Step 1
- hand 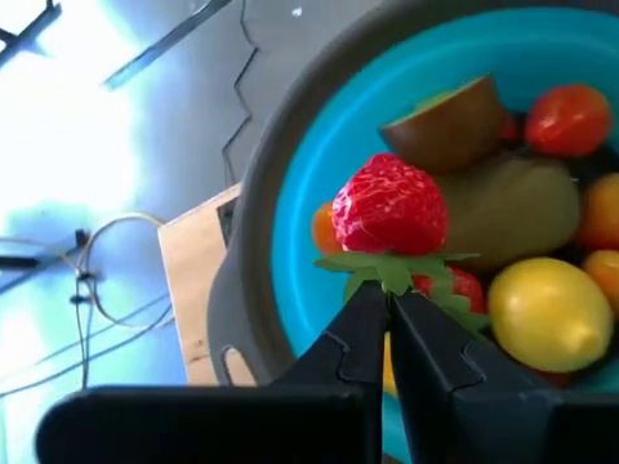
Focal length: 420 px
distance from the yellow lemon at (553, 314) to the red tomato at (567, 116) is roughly 3.0 in
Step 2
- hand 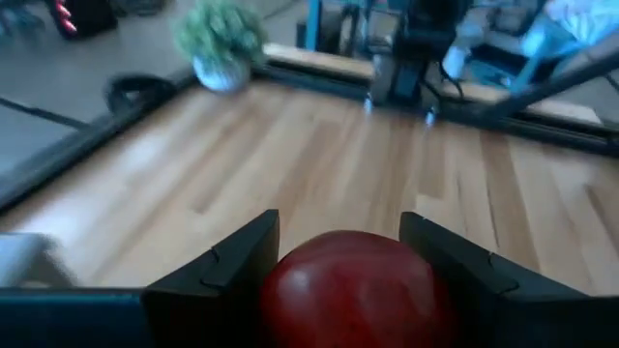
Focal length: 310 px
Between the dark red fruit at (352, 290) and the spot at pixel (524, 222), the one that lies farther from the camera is the spot at pixel (524, 222).
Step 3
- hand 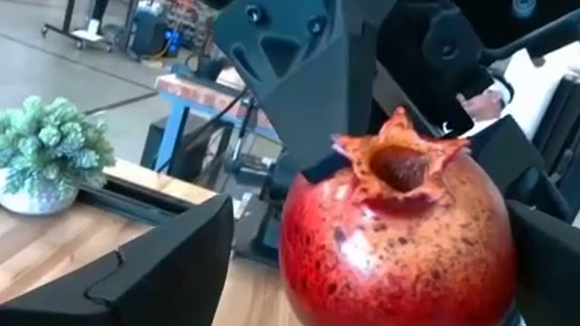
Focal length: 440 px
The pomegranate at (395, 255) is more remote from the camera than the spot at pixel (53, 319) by 0.9 in.
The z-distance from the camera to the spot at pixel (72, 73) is 182.3 in.
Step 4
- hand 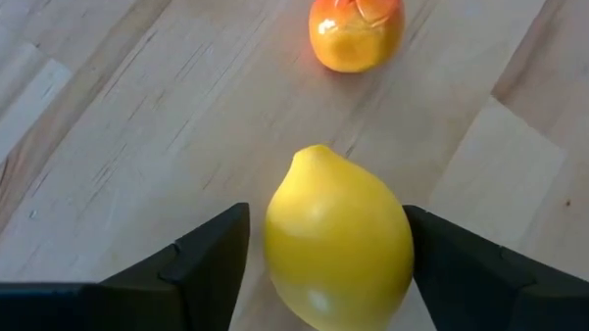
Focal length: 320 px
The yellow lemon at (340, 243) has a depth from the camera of 3.3 in.
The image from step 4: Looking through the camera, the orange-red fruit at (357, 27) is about 3.9 in away.
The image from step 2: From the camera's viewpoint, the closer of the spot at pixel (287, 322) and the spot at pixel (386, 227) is the spot at pixel (287, 322).
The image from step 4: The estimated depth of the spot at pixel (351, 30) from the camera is 3.9 in.
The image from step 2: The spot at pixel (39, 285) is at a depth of 6.2 in.
